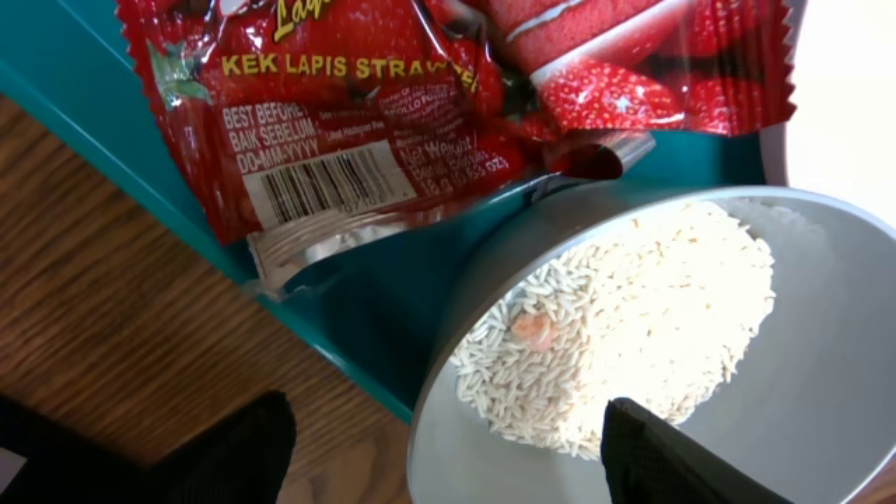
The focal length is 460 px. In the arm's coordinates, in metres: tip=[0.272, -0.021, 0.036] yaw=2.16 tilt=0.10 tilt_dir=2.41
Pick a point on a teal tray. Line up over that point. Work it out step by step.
Teal tray: pixel (366, 315)
Where the gripper would land: (432, 303)
Error right in the image ≈ -0.019 m
Error up in the image ≈ 0.001 m
Image right, in the arm's axes = (cos(yaw), sin(yaw)) = (cos(2.16), sin(2.16)) = (-0.556, 0.831)
Image up, in the arm's axes = (-sin(yaw), cos(yaw)) = (-0.831, -0.556)
Move = error right × image right + error up × image up = -0.019 × (-0.556, 0.831) + 0.001 × (-0.831, -0.556) = (0.010, -0.016) m
Goal = tip + move = (0.272, -0.021) + (0.010, -0.016) = (0.282, -0.037) m
Distance to move = √(0.010² + (-0.016)²) = 0.019 m
Lined up to begin with (within 0.02 m)? 0.019 < 0.02, so yes
